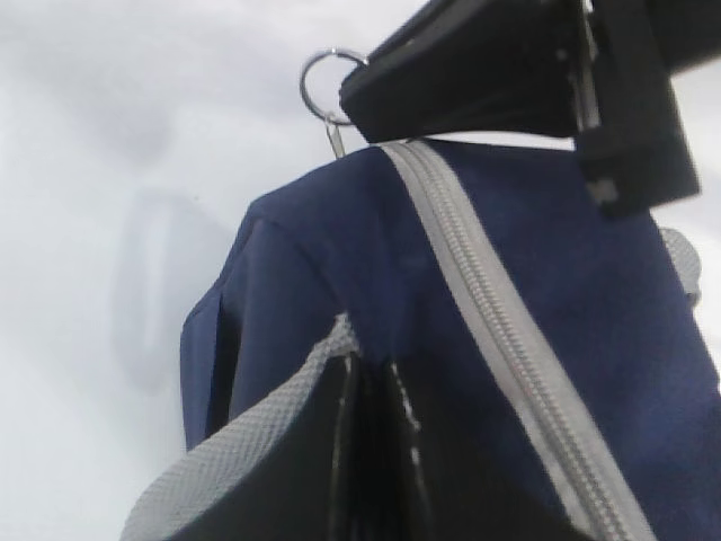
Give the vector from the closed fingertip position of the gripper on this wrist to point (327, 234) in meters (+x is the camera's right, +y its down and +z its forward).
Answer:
(-0.010, -0.039, 0.007)

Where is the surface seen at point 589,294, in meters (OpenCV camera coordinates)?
(0.055, 0.010, 0.135)

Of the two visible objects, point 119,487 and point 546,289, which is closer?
point 546,289

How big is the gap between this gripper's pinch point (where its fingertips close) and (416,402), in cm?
2.7

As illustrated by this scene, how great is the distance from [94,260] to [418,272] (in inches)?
10.28

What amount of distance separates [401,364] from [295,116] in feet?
0.998

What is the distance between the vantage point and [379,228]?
0.414 ft

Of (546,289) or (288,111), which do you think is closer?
(546,289)

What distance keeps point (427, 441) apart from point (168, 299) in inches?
10.54

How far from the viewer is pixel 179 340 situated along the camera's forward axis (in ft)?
1.031

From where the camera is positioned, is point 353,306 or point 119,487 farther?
point 119,487

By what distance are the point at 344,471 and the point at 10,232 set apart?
313mm

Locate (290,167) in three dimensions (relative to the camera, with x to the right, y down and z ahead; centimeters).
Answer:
(-4.7, -5.7, 37.0)

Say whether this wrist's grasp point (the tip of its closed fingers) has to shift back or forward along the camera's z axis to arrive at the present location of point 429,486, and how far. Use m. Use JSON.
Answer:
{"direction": "back", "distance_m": 0.047}

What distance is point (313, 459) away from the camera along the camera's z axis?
0.079 m

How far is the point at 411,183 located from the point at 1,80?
338 millimetres

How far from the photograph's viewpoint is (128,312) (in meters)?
0.315

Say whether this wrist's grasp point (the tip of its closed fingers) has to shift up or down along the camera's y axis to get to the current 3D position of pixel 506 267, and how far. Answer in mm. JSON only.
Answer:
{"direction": "up", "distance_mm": 32}

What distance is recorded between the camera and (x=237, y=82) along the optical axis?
38.6cm

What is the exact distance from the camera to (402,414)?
95 mm

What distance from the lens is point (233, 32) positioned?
0.401 m

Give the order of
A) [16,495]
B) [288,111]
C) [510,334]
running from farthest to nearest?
[288,111] > [16,495] > [510,334]

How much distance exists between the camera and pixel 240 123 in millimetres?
375

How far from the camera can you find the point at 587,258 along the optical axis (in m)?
0.139

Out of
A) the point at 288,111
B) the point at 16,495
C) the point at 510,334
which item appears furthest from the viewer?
the point at 288,111

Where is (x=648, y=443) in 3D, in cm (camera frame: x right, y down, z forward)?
(6.5, 4.3, 12.7)

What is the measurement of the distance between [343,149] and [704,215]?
0.284 meters
